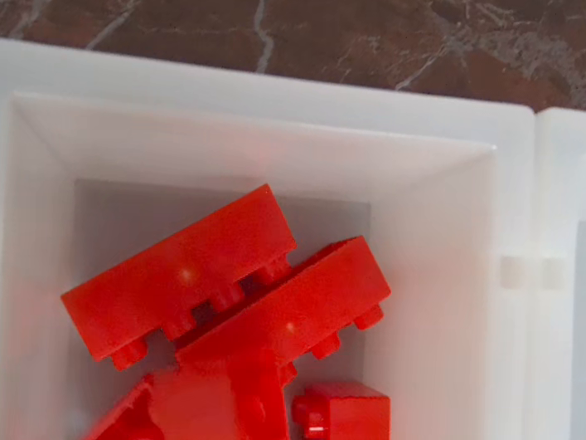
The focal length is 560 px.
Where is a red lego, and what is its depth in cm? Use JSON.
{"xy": [145, 297], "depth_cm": 15.0}
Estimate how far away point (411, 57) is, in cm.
20.3
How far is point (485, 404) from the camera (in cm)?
12.4
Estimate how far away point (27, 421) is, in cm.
12.3
